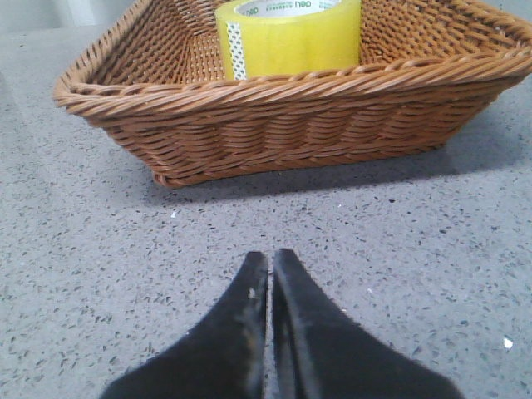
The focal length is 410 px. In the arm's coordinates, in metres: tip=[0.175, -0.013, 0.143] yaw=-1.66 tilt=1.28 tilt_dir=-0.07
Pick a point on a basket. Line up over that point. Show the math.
Basket: at (292, 125)
Where the gripper would land: (270, 376)
Offset right in the image ~ 0.013 m
Offset up in the image ~ 0.103 m
Image right, in the arm's axes = (cos(yaw), sin(yaw)) = (cos(-1.66), sin(-1.66)) = (-0.089, -0.996)
Image up, in the arm's axes = (-sin(yaw), cos(yaw)) = (0.996, -0.089)
Move = offset right * image right + offset up * image up = 0.013 * (-0.089, -0.996) + 0.103 * (0.996, -0.089) = (0.101, -0.022) m
New position = tip + move = (0.175, -0.013) + (0.101, -0.022) = (0.276, -0.035) m
Distance to move = sqrt(0.101**2 + (-0.022)**2) = 0.103 m
Lined up before the move (within 0.02 m)? 0.103 >= 0.02, so no
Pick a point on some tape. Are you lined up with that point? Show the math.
Tape: at (287, 37)
Where the gripper would land: (270, 376)
Offset right in the image ~ 0.015 m
Offset up in the image ~ 0.203 m
Image right, in the arm's axes = (cos(yaw), sin(yaw)) = (cos(-1.66), sin(-1.66)) = (-0.089, -0.996)
Image up, in the arm's axes = (-sin(yaw), cos(yaw)) = (0.996, -0.089)
Move = offset right * image right + offset up * image up = 0.015 * (-0.089, -0.996) + 0.203 * (0.996, -0.089) = (0.201, -0.033) m
New position = tip + move = (0.175, -0.013) + (0.201, -0.033) = (0.376, -0.046) m
Distance to move = sqrt(0.201**2 + (-0.033)**2) = 0.204 m
Lined up (within 0.02 m)? 0.204 >= 0.02, so no
